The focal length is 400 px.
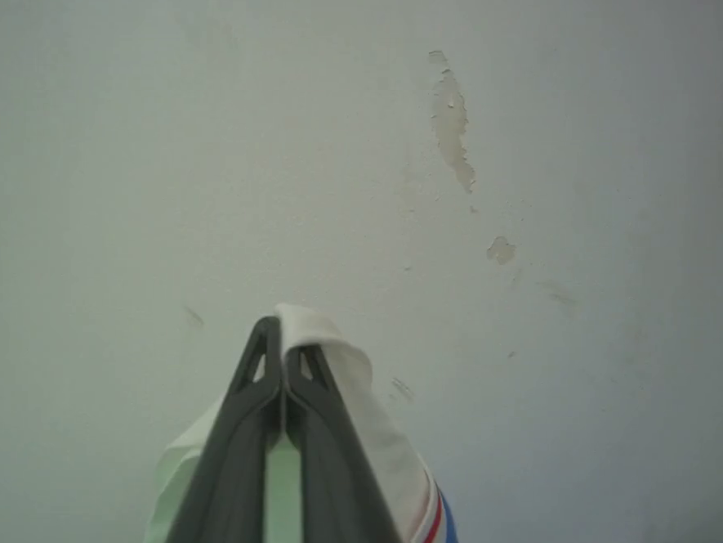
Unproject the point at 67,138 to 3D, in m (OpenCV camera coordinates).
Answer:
(-0.174, -0.080, 0.214)

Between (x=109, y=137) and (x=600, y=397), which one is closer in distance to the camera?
(x=109, y=137)

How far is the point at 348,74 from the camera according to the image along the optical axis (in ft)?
0.895

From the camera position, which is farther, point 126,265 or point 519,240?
point 519,240

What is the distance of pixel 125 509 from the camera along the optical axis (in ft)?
0.694

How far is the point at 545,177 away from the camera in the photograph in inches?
11.86

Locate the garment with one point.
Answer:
[371,418]

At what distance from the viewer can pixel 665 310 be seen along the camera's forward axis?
0.325 metres

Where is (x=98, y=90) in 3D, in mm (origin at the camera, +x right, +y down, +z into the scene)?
(-158, -110, 219)

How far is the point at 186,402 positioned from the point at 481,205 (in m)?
0.234

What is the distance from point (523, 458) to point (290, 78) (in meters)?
0.297

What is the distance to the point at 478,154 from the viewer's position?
284mm

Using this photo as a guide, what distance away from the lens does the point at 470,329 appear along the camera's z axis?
29.5cm

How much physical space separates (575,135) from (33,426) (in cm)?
40.8

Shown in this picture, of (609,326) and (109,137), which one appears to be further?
(609,326)

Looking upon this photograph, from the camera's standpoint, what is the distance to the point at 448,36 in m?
0.292

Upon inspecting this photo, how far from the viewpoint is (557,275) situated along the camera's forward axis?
0.303m

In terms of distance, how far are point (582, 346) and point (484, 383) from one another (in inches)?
3.24
